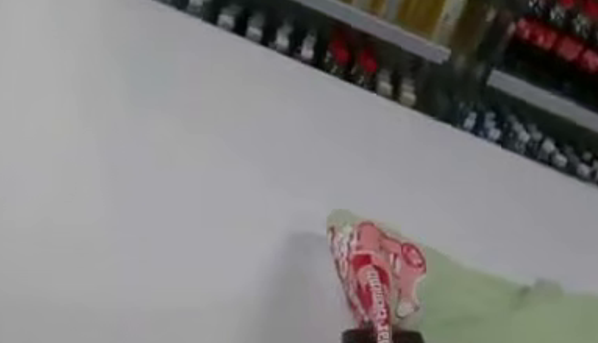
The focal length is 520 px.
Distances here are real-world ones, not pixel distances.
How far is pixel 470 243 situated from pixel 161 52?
0.287m

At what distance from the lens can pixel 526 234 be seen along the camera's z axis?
40.0 cm

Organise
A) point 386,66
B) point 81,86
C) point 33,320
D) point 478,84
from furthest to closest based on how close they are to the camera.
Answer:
point 386,66 → point 478,84 → point 81,86 → point 33,320

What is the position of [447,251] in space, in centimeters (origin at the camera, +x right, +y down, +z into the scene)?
(10.1, 5.4, 33.9)

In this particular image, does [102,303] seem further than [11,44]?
No

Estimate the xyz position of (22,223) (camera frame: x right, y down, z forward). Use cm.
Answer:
(-12.0, 2.3, 23.6)

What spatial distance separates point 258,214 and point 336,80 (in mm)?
266

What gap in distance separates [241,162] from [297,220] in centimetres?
6.0

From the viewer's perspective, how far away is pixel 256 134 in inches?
15.05

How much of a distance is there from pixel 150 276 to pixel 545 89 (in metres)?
1.321

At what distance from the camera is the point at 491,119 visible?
148.9 centimetres

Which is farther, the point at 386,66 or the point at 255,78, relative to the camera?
the point at 386,66

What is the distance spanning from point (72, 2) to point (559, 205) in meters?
0.471

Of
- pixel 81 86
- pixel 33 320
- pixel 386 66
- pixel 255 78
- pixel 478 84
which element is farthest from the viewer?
pixel 386 66

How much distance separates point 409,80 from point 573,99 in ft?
1.475

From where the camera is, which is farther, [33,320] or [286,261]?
[286,261]

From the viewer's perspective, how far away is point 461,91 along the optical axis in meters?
1.245

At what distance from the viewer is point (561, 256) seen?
391 millimetres

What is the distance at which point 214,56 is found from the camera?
469mm

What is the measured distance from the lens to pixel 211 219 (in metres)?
0.284

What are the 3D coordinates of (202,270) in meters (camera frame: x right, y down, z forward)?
(-0.046, 0.048, 0.249)

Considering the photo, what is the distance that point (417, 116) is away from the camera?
1.738 feet

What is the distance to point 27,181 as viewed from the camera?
260mm
